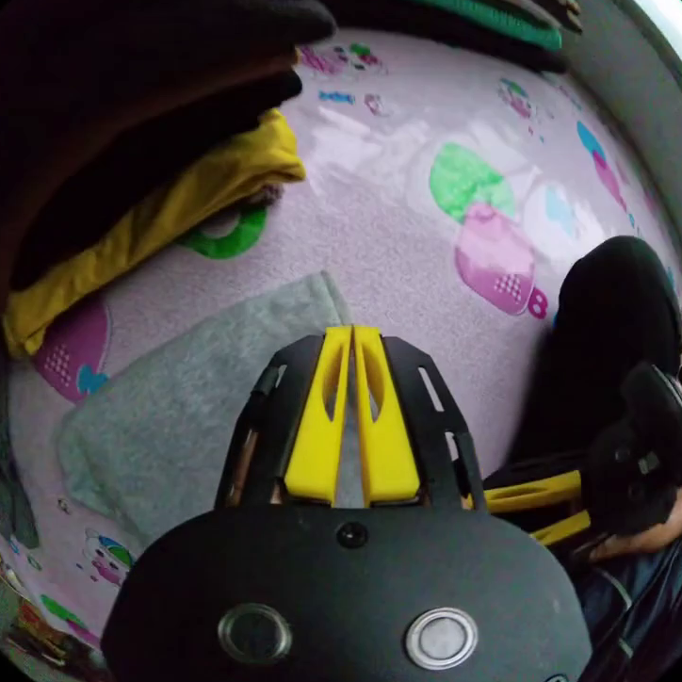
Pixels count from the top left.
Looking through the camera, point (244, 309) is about 11.8 in away.
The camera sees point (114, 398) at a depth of 9.9 in.
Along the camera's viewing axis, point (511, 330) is 15.1 in out.
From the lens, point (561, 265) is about 16.6 in away.
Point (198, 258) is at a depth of 11.4 in.
